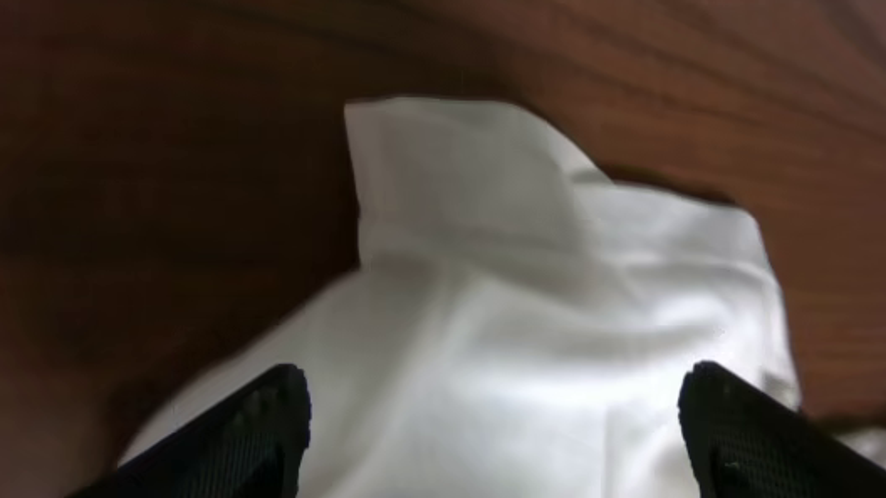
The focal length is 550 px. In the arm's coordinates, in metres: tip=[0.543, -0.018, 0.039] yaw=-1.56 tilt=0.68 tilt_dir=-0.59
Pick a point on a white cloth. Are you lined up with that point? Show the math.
White cloth: at (495, 354)
Spot straight below the gripper: (424, 352)
Error right in the image ≈ 0.019 m
Error up in the image ≈ -0.002 m
Image right, in the arm's axes = (cos(yaw), sin(yaw)) = (cos(-1.56), sin(-1.56)) = (0.011, -1.000)
Image up, in the arm's axes = (-sin(yaw), cos(yaw)) = (1.000, 0.011)
Move = error right × image right + error up × image up = 0.019 × (0.011, -1.000) + (-0.002) × (1.000, 0.011) = (-0.002, -0.019) m
Goal = tip + move = (0.543, -0.018) + (-0.002, -0.019) = (0.541, -0.037) m
Distance to move = √((-0.002)² + (-0.019)²) = 0.019 m
Lined up (within 0.02 m)? 0.019 < 0.02, so yes
